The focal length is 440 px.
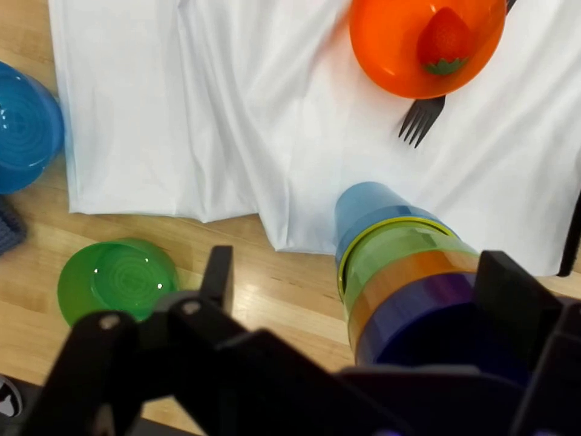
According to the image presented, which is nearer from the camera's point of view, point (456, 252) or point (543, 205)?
point (456, 252)

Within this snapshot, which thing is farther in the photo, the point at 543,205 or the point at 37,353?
the point at 37,353

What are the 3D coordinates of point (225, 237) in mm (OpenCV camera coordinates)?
(-67, 20, 453)

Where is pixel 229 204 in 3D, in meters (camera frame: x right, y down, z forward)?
(-0.057, -0.013, 0.415)

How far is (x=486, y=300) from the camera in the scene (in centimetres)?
15.5

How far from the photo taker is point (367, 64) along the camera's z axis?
37.0 centimetres

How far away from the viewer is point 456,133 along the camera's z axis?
0.414 metres

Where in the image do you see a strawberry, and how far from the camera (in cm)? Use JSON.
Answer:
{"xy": [444, 39], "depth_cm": 35.5}

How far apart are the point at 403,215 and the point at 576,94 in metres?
0.234

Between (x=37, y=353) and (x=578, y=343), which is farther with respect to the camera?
(x=37, y=353)

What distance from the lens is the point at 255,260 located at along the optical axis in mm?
459

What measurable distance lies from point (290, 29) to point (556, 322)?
0.341m

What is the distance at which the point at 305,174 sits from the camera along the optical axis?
16.85 inches

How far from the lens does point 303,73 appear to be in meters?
0.398

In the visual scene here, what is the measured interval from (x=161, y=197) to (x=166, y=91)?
0.101 meters

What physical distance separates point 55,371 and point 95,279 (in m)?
0.410

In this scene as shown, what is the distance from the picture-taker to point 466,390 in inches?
3.56

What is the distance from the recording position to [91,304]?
18.15 inches
